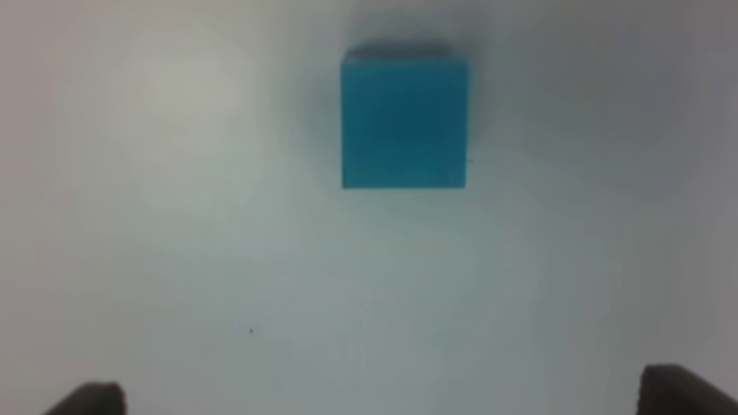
The left/right gap between the gripper fingers and the blue cube measures 1.5 centimetres to the right.
The blue cube has a depth from the camera of 23.0 centimetres.
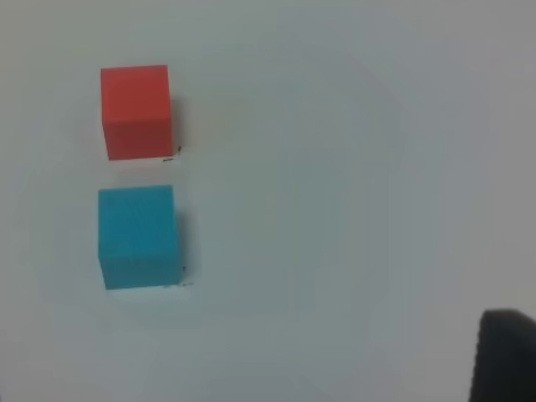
The left/right gap between the gripper fingers and the red block near (136, 110) measures 4.1 centimetres to the left.
The red block near (136, 110) has a depth from the camera of 40.2 centimetres.
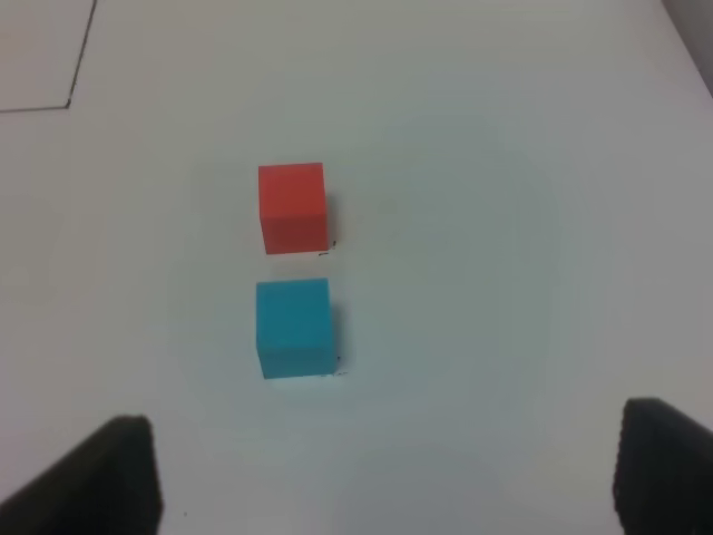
The left/right gap between the gripper fingers and the red block measures 4.0 centimetres to the left.
The red block has a depth from the camera of 40.2 centimetres.
